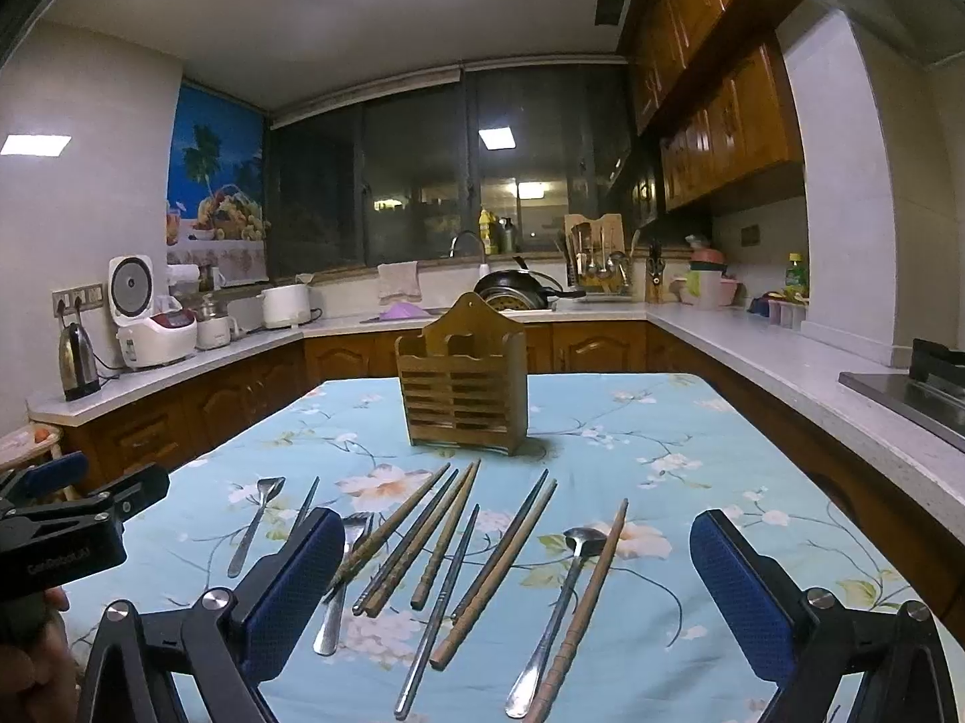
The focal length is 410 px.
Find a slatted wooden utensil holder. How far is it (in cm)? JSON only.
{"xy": [465, 371], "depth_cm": 46.2}
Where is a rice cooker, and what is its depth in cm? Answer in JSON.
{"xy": [286, 304], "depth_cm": 176.4}
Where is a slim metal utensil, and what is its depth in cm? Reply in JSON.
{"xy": [267, 486], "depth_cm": 39.5}
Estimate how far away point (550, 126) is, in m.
1.917
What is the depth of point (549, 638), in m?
0.211
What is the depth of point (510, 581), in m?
0.266
